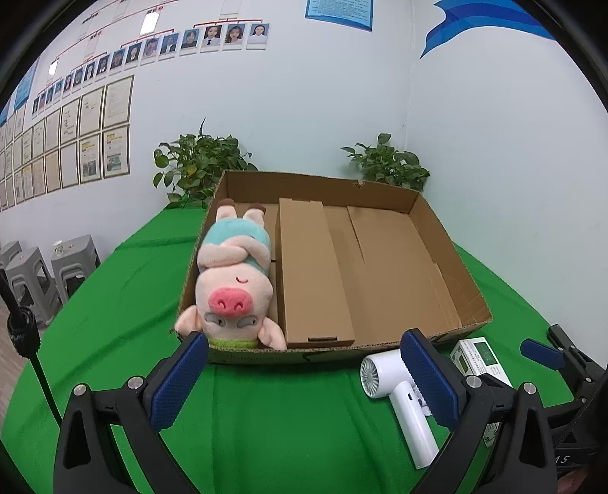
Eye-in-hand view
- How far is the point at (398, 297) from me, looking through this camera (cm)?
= 39.0
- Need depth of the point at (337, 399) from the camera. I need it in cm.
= 25.8
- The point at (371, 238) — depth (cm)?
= 48.8
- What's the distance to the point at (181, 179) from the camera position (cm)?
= 96.2
